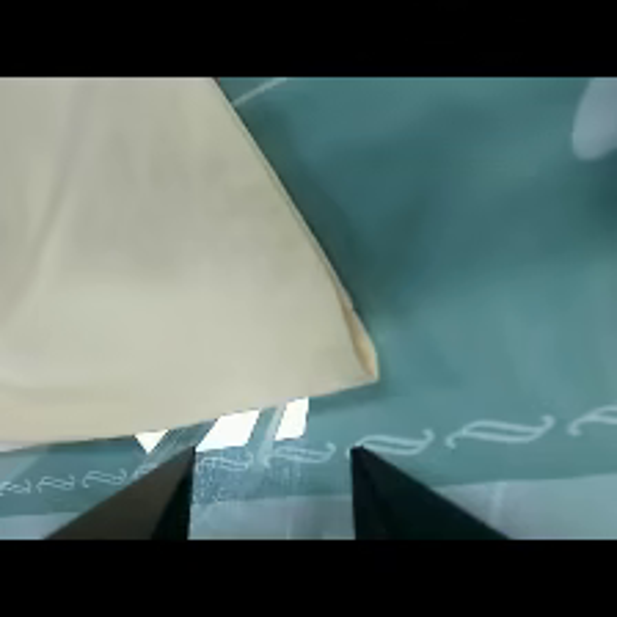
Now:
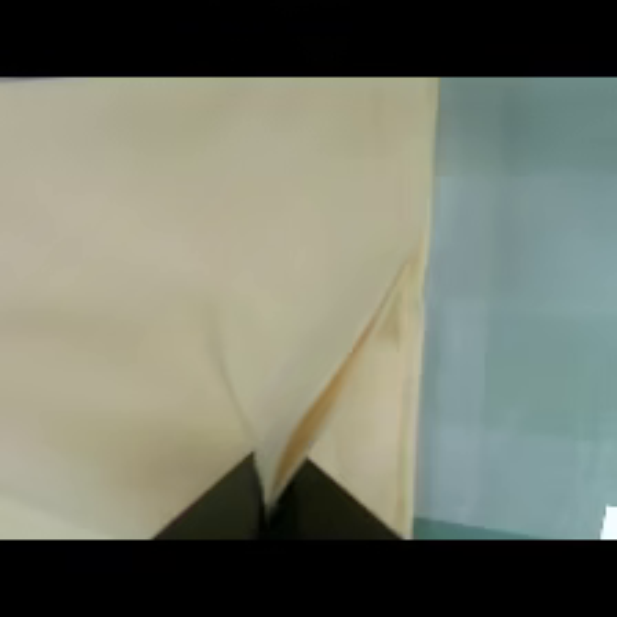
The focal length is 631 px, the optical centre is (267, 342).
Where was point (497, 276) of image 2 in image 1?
out of view
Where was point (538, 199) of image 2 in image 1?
out of view
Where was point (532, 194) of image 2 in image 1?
out of view
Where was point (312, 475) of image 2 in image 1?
on the gripper
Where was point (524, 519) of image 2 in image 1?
out of view
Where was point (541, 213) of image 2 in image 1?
out of view
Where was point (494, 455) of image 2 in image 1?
out of view
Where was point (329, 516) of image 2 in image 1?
on the gripper
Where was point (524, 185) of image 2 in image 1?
out of view
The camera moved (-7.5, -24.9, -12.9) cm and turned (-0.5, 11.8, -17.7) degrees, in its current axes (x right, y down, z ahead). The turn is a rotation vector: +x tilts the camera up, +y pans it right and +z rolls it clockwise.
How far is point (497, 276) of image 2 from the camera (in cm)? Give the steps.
In image 1: out of view, so can't triangulate
Depth by eye: about 19.1 cm
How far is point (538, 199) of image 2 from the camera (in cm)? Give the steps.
In image 1: out of view, so can't triangulate
Depth by eye: about 17.9 cm
